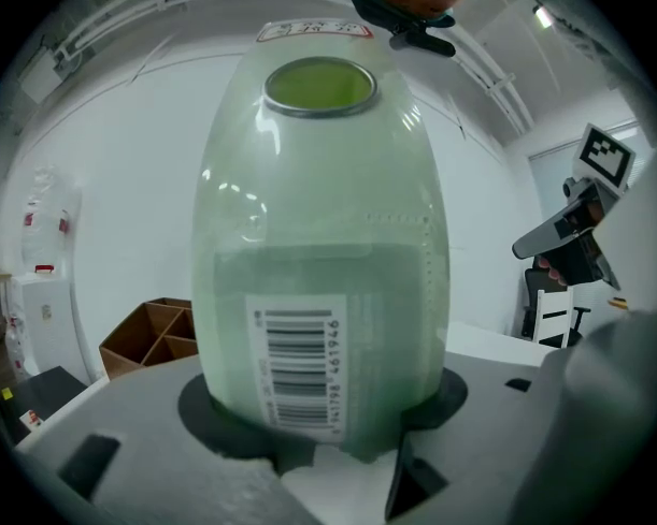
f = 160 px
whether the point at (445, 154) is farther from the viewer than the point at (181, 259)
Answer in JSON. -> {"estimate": true}
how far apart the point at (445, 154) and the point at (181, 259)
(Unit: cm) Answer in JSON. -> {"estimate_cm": 146.4}
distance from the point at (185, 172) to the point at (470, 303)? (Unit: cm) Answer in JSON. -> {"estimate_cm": 155.7}
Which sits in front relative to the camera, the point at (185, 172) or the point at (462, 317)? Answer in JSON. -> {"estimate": "point at (185, 172)"}
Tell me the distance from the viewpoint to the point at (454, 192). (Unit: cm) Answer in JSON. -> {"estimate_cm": 78.1}
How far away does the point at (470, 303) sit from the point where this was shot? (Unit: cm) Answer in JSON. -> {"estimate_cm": 79.9}
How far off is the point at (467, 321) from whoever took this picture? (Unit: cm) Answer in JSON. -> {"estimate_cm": 79.2}
